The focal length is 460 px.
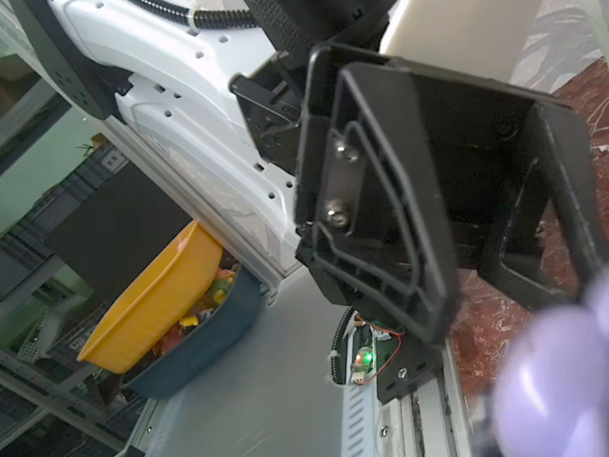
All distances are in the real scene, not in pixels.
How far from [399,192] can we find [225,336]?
706 millimetres

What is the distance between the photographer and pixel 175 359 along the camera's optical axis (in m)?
0.801

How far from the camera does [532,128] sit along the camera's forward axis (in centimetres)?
14.4

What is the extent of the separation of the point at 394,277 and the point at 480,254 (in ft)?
0.228

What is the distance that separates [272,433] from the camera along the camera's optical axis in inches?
21.30

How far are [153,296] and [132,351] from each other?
94mm

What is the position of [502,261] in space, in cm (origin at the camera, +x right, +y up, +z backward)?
(7.2, -1.2, -15.6)

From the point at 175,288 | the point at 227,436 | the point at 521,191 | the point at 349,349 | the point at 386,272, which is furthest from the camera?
the point at 175,288

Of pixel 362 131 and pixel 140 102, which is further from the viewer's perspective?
pixel 140 102

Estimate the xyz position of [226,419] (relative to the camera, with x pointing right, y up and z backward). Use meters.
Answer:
(-0.092, -0.234, -0.651)

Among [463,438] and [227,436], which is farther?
[227,436]

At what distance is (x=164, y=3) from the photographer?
1.172 ft

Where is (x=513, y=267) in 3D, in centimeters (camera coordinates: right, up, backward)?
(7.4, -1.3, -15.1)

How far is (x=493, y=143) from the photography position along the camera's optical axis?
0.154 m

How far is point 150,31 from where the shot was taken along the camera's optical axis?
0.342 m

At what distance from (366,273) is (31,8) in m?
0.343

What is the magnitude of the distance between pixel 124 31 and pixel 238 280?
0.503m

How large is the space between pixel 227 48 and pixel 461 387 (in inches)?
11.94

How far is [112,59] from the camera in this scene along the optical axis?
37.7cm

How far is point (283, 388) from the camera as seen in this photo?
0.595 metres

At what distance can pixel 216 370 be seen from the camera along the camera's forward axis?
790mm

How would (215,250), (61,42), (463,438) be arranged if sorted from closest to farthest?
(463,438)
(61,42)
(215,250)

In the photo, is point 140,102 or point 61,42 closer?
point 61,42
